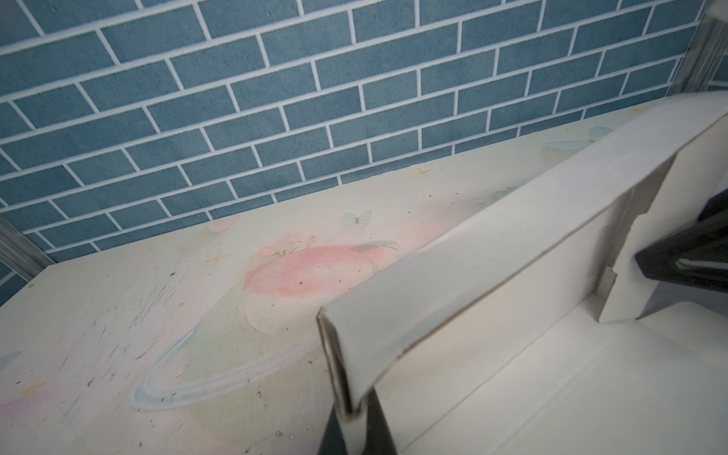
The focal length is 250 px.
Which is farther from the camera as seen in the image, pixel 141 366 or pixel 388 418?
pixel 141 366

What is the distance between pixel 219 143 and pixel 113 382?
327 mm

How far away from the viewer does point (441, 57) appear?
39.3 centimetres

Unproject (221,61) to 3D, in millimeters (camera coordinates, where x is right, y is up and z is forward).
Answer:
(-185, 243, 355)

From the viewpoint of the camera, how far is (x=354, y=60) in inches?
14.92

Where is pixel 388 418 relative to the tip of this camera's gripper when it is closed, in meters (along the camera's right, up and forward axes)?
(0.018, -0.029, 0.035)

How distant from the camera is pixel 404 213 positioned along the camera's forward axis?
343mm

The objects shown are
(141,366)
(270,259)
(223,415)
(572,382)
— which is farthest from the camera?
(270,259)

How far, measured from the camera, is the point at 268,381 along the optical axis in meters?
0.20

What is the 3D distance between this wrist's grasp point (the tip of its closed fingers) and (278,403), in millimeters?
123

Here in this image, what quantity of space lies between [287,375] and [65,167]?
1.602 feet

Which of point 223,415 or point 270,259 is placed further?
point 270,259

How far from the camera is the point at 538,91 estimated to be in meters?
0.45

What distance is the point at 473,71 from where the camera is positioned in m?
0.41

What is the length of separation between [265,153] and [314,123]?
96 mm

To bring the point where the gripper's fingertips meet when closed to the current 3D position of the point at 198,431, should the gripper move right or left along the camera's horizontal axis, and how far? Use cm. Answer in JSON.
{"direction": "left", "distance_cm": 11.3}

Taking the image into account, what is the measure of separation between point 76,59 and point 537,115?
708 mm

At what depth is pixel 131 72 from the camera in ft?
1.14

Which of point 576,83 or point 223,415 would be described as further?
point 576,83

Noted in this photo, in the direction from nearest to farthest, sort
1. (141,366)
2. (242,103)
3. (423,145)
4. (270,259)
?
(141,366)
(270,259)
(242,103)
(423,145)

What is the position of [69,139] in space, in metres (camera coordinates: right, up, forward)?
(-0.420, 0.153, 0.377)

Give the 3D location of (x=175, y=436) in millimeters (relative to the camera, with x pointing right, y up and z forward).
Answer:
(-131, -129, 187)

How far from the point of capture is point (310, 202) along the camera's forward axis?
42.2 cm

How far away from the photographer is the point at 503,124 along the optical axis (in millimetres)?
469

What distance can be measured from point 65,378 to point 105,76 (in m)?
0.35

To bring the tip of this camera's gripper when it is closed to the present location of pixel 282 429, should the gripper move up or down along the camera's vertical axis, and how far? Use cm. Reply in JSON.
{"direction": "down", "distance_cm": 6.5}

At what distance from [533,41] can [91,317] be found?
72.0cm
